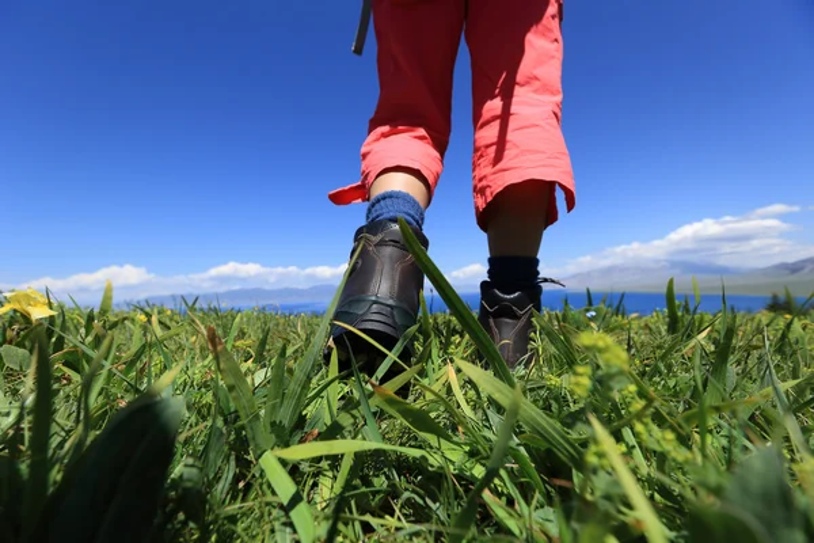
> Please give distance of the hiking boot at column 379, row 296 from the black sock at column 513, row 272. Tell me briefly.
Around 18.6cm, point to point.
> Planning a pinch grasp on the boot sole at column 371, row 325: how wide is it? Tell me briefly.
8.5cm, roughly.
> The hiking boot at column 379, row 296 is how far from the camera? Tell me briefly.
49.9cm from the camera.
